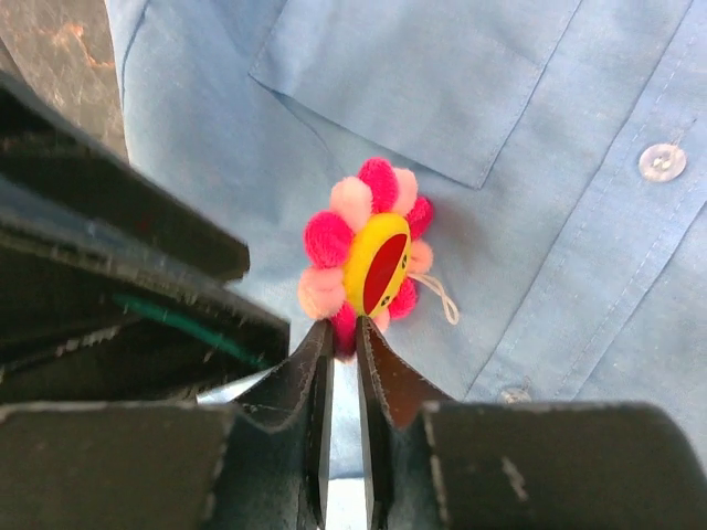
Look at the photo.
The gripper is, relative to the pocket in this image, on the left.
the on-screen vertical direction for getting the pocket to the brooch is down
